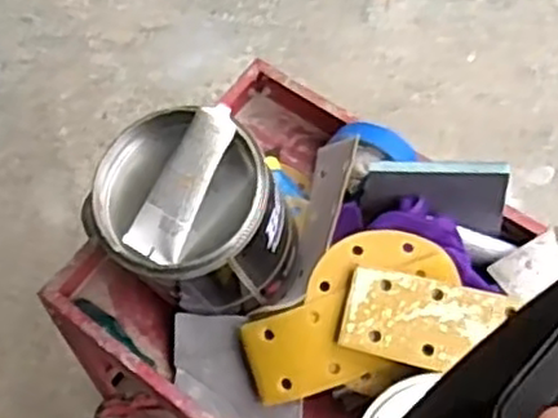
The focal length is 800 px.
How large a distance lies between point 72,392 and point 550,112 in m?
1.07

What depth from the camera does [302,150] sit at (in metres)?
0.87

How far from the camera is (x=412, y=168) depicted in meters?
0.73

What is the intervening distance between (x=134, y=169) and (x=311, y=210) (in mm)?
189

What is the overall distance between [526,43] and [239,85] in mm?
1100

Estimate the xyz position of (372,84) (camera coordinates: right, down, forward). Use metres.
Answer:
(0.196, -0.267, 1.735)

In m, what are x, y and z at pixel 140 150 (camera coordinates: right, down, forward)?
(-0.119, -0.050, 0.674)

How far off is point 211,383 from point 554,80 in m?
1.22

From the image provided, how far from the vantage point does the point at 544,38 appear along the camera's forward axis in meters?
1.78

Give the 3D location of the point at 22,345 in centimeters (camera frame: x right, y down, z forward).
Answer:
(-46.6, 24.8, 140.9)

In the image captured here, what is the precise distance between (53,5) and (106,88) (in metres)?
0.29

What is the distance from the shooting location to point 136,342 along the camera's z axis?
2.516 feet

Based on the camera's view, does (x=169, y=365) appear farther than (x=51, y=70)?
No

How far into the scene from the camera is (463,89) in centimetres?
169.6

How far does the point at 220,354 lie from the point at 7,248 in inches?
36.34

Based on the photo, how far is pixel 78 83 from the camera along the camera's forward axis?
170.8 cm

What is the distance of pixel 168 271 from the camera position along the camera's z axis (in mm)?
634

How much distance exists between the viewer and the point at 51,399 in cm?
139.4

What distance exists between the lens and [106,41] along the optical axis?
176.4cm
